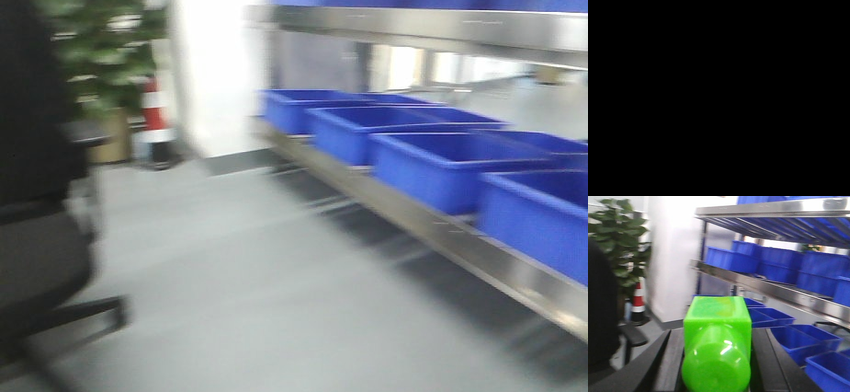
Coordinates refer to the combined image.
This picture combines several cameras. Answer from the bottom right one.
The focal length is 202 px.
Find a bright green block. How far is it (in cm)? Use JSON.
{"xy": [717, 319], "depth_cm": 8.5}
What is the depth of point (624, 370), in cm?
7.4
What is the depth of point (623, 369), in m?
0.076
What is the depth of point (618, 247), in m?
2.337
